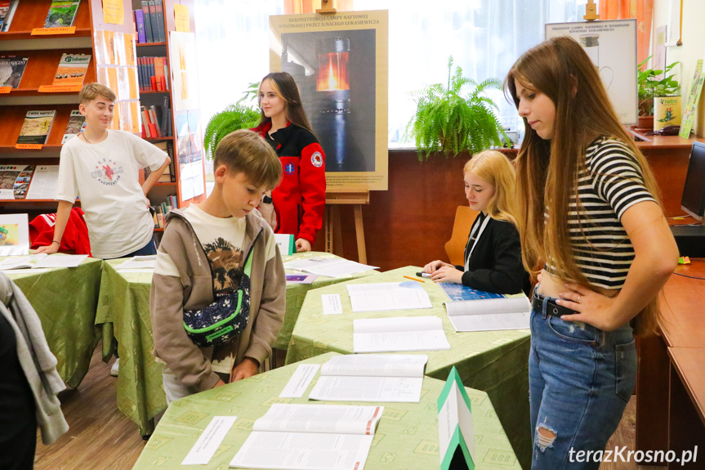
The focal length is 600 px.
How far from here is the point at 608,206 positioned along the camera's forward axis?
3.88 feet

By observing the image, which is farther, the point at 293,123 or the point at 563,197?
the point at 293,123

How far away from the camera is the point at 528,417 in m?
1.85

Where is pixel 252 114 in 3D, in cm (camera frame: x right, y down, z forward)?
(-67, -80, 399)

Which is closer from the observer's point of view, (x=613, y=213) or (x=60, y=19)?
(x=613, y=213)

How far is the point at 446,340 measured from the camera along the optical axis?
173 cm

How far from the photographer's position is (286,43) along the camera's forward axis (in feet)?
12.7

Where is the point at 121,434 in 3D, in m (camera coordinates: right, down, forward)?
(-1.07, 0.92, 2.77)

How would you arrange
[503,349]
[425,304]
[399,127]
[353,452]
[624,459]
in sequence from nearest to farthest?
[353,452] < [503,349] < [425,304] < [624,459] < [399,127]

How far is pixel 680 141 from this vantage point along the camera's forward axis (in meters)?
3.30

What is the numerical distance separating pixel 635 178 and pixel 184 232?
106cm

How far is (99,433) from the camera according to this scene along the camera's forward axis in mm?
2781

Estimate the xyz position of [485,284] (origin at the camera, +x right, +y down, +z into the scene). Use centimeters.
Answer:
(49, 18, 219)

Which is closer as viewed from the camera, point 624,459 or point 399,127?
point 624,459

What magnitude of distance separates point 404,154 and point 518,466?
3.00 meters

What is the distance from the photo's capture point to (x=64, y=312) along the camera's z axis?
285 centimetres

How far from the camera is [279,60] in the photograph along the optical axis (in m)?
3.89

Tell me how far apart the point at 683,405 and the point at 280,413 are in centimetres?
155

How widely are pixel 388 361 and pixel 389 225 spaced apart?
8.44ft

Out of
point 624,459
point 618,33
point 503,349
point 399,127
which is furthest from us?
point 399,127

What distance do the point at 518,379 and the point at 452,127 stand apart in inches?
87.4

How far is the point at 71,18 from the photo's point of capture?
13.4ft

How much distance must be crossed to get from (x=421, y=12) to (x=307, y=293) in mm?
4216
